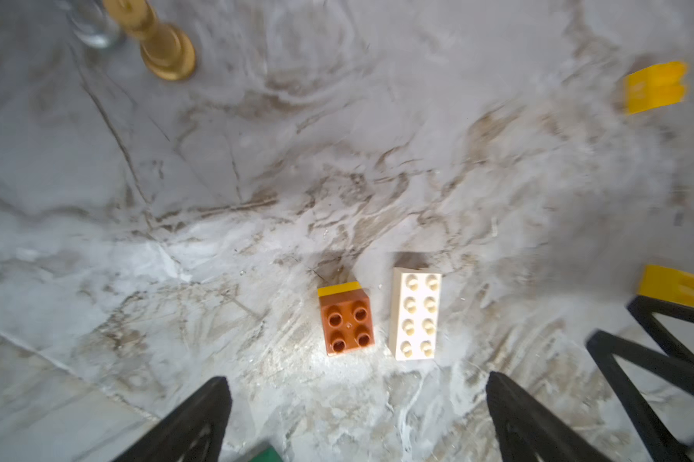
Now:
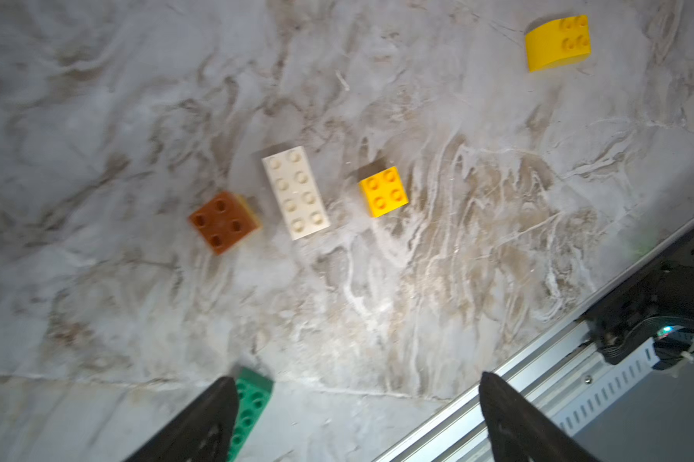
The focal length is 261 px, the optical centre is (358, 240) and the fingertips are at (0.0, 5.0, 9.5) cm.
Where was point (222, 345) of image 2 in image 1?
[263, 416]
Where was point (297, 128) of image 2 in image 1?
[437, 247]
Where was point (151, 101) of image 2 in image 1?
[326, 158]
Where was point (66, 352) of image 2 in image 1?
[107, 355]
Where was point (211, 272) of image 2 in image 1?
[292, 342]
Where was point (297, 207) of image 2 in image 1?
[414, 330]
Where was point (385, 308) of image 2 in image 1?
[426, 447]
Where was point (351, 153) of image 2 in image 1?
[469, 292]
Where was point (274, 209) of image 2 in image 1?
[381, 310]
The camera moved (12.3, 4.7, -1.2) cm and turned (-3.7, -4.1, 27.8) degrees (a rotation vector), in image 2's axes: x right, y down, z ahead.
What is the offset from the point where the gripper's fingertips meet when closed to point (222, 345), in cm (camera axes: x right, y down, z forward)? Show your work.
Same point in image 1: (263, 416)
Lens distortion: small
Without the rotation = (263, 416) rotated by (3.7, 4.1, -27.8) degrees = (370, 409)
Parallax in x = 370 - 222 = 148 px
Pixels from centre = 370 - 358 = 12 px
Depth = (focal length * move right - pixels from centre * move ahead) / parallax = (261 * 12.3 - 12 * (-1.2)) / 148 = (3210.3 - (-14.4)) / 148 = 3224.7 / 148 = 21.8 cm
Right of the camera ~ -11.3 cm
Down from the camera ~ 8.2 cm
From the fingertips = (right, down, depth) - fingertips = (-11.3, 8.2, 21.8) - (0.0, 5.0, 9.5) = (-11.3, 3.2, 12.3) cm
If I closed now, would that point be between the fingertips? no
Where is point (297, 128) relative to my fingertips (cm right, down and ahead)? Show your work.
Same point in image 1: (437, 247)
Lens distortion: small
Without the rotation = (437, 247) rotated by (3.7, 4.1, -27.8) degrees = (447, 187)
Parallax in x = 447 - 297 = 150 px
Pixels from centre = 447 - 358 = 89 px
Depth = (focal length * move right - pixels from centre * move ahead) / parallax = (261 * 12.3 - 89 * (-1.2)) / 150 = (3210.3 - (-106.8)) / 150 = 3317.1 / 150 = 22.1 cm
Right of the camera ~ -5.1 cm
Down from the camera ~ -9.0 cm
From the fingertips = (right, down, depth) - fingertips = (-5.1, -9.0, 22.1) - (0.0, 5.0, 9.5) = (-5.1, -14.0, 12.6) cm
If I closed now, would that point be between the fingertips? no
